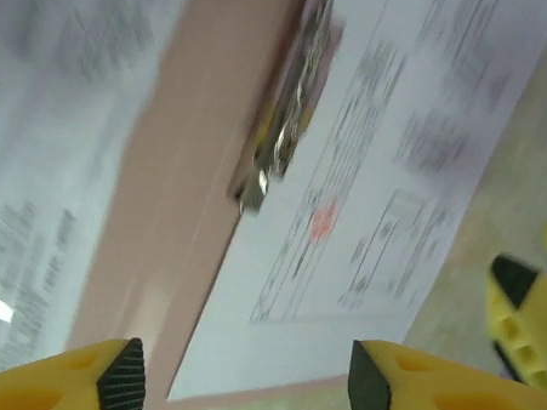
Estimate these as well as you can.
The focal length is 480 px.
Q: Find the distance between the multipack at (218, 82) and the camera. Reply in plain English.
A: I can't spot any multipack.
